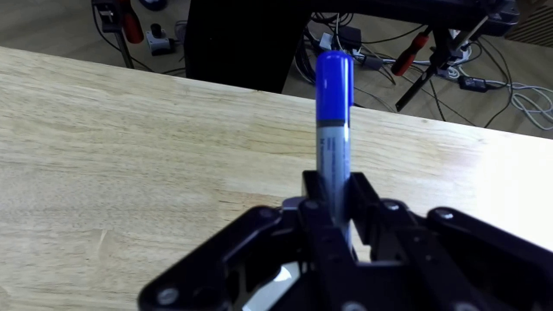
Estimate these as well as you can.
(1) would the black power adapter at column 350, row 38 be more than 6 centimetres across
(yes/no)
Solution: yes
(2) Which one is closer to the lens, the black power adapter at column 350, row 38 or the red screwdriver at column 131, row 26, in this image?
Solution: the red screwdriver
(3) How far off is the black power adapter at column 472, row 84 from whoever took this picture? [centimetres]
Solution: roughly 153.0 centimetres
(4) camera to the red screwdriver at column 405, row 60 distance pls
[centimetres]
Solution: roughly 59.9 centimetres
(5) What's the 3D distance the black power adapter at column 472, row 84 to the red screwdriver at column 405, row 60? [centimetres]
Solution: roughly 117.5 centimetres
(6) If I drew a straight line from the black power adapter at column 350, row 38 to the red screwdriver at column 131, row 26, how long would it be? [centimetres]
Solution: roughly 113.4 centimetres
